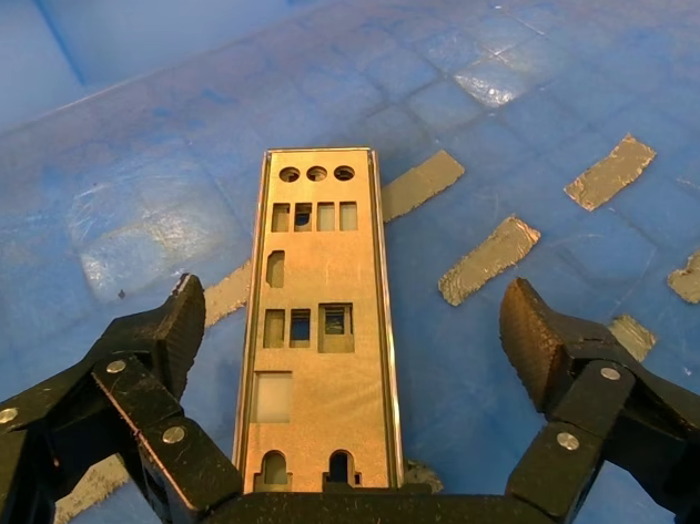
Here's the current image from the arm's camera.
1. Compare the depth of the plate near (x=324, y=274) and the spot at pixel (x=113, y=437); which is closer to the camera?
The spot at pixel (x=113, y=437)
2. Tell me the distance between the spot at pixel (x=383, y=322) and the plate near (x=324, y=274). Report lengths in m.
~0.027 m
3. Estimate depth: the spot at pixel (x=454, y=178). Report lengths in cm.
~20.6 cm
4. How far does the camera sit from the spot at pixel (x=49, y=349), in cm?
~17.0 cm
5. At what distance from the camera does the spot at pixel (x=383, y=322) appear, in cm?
~15.9 cm
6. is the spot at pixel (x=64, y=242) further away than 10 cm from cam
Yes
